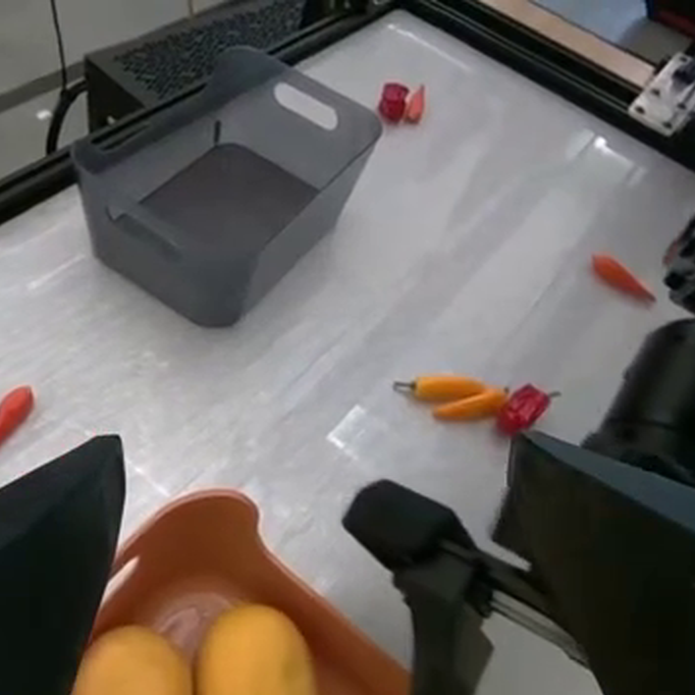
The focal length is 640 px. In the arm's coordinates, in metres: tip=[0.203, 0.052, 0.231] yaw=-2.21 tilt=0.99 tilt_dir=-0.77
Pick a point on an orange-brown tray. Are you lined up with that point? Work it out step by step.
Orange-brown tray: at (195, 562)
Where the gripper would land if lowered straight down: (185, 674)
Gap right in the picture ≈ 0.003 m
Gap up in the picture ≈ 0.055 m
Picture right, in the arm's axes = (cos(yaw), sin(yaw)) = (cos(-2.21), sin(-2.21)) = (-0.597, -0.803)
Picture up, in the arm's axes = (-sin(yaw), cos(yaw)) = (0.803, -0.597)
Move = gap right × picture right + gap up × picture up = 0.003 × (-0.597, -0.803) + 0.055 × (0.803, -0.597) = (0.042, -0.035) m
Goal = tip + move = (0.203, 0.052) + (0.042, -0.035) = (0.245, 0.017) m
Length of the move = √(0.042² + (-0.035)²) = 0.055 m
Lined up (within 0.02 m)? 0.055 ≥ 0.02, so no
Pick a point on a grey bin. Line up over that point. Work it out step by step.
Grey bin: at (216, 193)
Where the gripper would land if lowered straight down: (185, 674)
Gap right in the picture ≈ 0.004 m
Gap up in the picture ≈ 0.350 m
Picture right, in the arm's axes = (cos(yaw), sin(yaw)) = (cos(-2.21), sin(-2.21)) = (-0.597, -0.803)
Picture up, in the arm's axes = (-sin(yaw), cos(yaw)) = (0.803, -0.597)
Move = gap right × picture right + gap up × picture up = 0.004 × (-0.597, -0.803) + 0.350 × (0.803, -0.597) = (0.279, -0.212) m
Goal = tip + move = (0.203, 0.052) + (0.279, -0.212) = (0.482, -0.160) m
Length of the move = √(0.279² + (-0.212)²) = 0.350 m
Already lined up (within 0.02 m)? 0.350 ≥ 0.02, so no
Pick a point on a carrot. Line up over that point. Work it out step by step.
Carrot: at (16, 405)
Where the gripper would land if lowered straight down: (185, 674)
Gap right in the picture ≈ -0.102 m
Gap up in the picture ≈ 0.140 m
Picture right, in the arm's axes = (cos(yaw), sin(yaw)) = (cos(-2.21), sin(-2.21)) = (-0.597, -0.803)
Picture up, in the arm's axes = (-sin(yaw), cos(yaw)) = (0.803, -0.597)
Move = gap right × picture right + gap up × picture up = -0.102 × (-0.597, -0.803) + 0.140 × (0.803, -0.597) = (0.173, -0.002) m
Goal = tip + move = (0.203, 0.052) + (0.173, -0.002) = (0.376, 0.050) m
Length of the move = √(0.173² + (-0.002)²) = 0.173 m
Already lined up (within 0.02 m)? 0.173 ≥ 0.02, so no
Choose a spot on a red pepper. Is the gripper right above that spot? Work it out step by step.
Red pepper: at (527, 405)
Where the gripper would land if lowered straight down: (185, 674)
Gap right in the picture ≈ 0.208 m
Gap up in the picture ≈ 0.167 m
Picture right, in the arm's axes = (cos(yaw), sin(yaw)) = (cos(-2.21), sin(-2.21)) = (-0.597, -0.803)
Picture up, in the arm's axes = (-sin(yaw), cos(yaw)) = (0.803, -0.597)
Move = gap right × picture right + gap up × picture up = 0.208 × (-0.597, -0.803) + 0.167 × (0.803, -0.597) = (0.010, -0.267) m
Goal = tip + move = (0.203, 0.052) + (0.010, -0.267) = (0.213, -0.215) m
Length of the move = √(0.010² + (-0.267)²) = 0.267 m
Lined up (within 0.02 m)? 0.267 ≥ 0.02, so no
